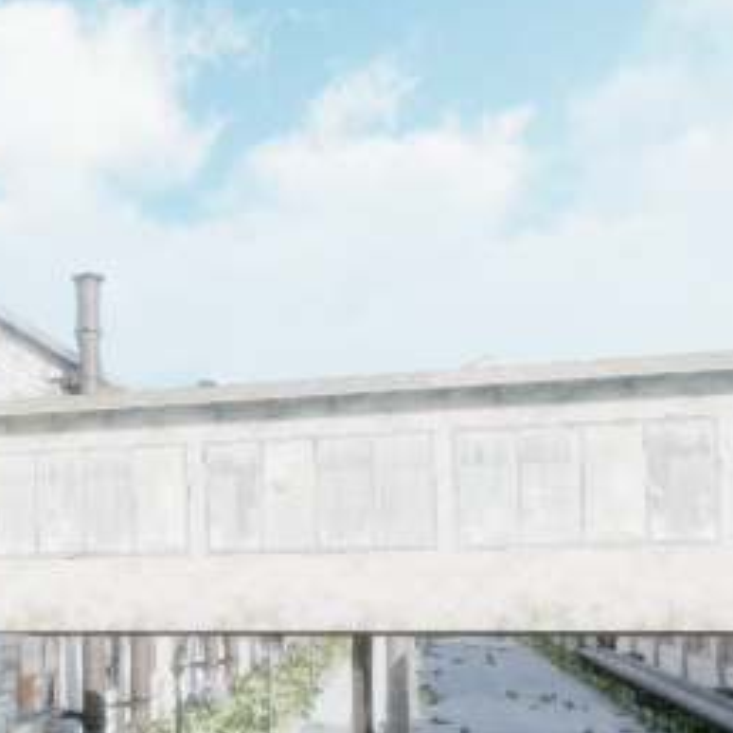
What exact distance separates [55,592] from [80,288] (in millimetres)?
13029

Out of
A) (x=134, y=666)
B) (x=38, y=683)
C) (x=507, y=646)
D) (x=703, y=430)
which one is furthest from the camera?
(x=507, y=646)

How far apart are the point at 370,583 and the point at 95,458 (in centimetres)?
650

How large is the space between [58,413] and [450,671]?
39353 mm

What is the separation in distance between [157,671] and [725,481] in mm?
23856

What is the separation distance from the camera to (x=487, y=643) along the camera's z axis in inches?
2629

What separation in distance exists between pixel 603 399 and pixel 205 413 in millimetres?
4921

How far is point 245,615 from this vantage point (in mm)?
11481

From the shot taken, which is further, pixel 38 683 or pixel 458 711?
pixel 458 711

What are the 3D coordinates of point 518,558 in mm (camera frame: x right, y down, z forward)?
(1814, 2420, 11481)

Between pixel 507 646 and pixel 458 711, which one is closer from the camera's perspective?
pixel 458 711

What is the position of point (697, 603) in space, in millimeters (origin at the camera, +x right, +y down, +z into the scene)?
(3798, 2873, 11257)

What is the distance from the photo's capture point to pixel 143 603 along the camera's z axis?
38.0ft

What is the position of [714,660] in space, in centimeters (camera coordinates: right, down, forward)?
(1194, 1051, 3324)

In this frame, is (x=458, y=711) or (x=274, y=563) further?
(x=458, y=711)

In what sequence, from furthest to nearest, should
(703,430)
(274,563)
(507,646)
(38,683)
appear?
(507,646) > (38,683) > (703,430) > (274,563)

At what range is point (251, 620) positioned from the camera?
11465 mm

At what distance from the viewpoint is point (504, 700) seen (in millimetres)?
36594

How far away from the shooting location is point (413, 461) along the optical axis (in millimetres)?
15322

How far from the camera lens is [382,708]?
34.0 m

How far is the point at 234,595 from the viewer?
11550 millimetres

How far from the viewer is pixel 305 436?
1197cm

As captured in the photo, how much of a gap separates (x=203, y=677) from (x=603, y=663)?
18133mm
